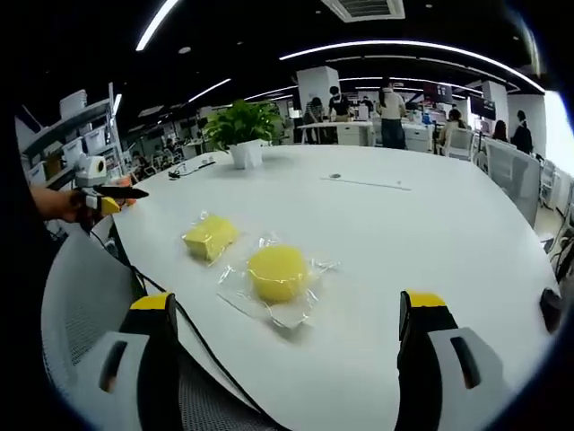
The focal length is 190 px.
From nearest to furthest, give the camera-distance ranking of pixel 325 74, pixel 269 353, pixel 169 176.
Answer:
pixel 269 353
pixel 169 176
pixel 325 74

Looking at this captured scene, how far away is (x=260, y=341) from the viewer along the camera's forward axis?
181mm

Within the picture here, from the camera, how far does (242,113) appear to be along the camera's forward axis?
0.713 metres

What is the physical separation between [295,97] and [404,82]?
3.744m

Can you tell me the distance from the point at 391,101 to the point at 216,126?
2444 mm

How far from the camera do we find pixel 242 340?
183 mm

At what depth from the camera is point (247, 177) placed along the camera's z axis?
0.746 meters

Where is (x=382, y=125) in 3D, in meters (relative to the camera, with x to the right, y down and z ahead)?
(1.386, -1.275, 2.326)

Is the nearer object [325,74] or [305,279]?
[305,279]

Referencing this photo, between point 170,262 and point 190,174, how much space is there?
32.61 inches

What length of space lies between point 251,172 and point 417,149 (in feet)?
9.250

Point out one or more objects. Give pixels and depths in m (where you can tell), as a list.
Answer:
- round block [278, 272]: 0.230 m
- white table [466, 233]

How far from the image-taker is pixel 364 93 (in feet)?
16.337

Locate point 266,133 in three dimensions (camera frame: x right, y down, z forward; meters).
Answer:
(-0.095, -0.346, 0.780)

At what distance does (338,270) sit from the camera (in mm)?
267

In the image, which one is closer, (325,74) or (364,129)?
(364,129)

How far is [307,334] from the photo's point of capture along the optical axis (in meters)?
0.185

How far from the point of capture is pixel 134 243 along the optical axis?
0.403m
